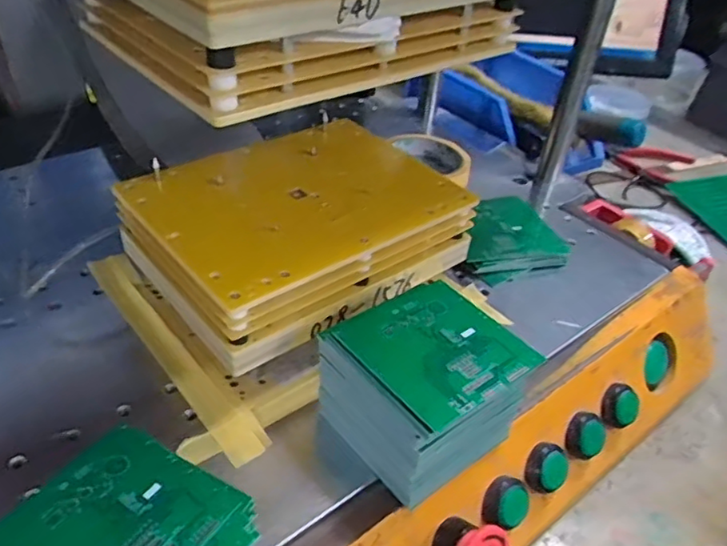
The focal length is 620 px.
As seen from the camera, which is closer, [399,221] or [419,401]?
[419,401]

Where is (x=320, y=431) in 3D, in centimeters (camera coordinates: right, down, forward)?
(-2.6, 9.6, 37.7)

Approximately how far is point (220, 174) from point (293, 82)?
0.16 m

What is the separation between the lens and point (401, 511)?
0.34 metres

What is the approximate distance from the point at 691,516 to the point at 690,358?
0.475ft

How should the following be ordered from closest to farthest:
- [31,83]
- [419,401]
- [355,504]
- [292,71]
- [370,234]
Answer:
1. [292,71]
2. [419,401]
3. [355,504]
4. [370,234]
5. [31,83]

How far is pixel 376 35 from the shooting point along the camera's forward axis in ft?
0.91

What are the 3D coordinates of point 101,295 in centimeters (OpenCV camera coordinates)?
(-18.9, 1.6, 44.9)

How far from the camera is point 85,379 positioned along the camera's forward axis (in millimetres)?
389

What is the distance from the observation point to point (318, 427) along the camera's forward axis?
0.38m

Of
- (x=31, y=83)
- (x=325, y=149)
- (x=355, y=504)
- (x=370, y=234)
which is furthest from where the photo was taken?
(x=31, y=83)

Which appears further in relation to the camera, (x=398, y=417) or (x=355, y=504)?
(x=355, y=504)

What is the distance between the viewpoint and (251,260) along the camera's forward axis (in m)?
0.35

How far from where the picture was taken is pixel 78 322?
0.43 metres

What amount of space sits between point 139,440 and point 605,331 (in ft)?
1.07

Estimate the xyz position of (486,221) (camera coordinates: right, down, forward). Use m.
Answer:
(0.106, -0.045, 0.538)

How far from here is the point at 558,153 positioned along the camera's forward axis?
62.0 centimetres

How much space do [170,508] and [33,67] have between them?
24.16 inches

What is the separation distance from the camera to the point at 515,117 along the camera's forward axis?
710mm

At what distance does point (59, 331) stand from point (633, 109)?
85.6 centimetres

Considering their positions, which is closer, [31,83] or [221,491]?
[221,491]

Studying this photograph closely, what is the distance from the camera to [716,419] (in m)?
0.52

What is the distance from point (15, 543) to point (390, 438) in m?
0.18
